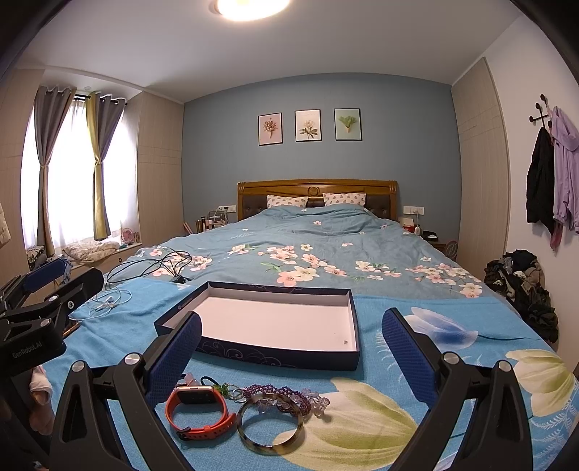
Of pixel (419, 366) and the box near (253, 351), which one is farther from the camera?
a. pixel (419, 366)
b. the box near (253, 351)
b
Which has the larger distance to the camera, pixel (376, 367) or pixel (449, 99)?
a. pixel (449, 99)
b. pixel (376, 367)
a
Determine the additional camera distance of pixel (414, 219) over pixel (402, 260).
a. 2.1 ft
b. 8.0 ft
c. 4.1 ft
c
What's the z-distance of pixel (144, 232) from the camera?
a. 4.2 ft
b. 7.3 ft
b
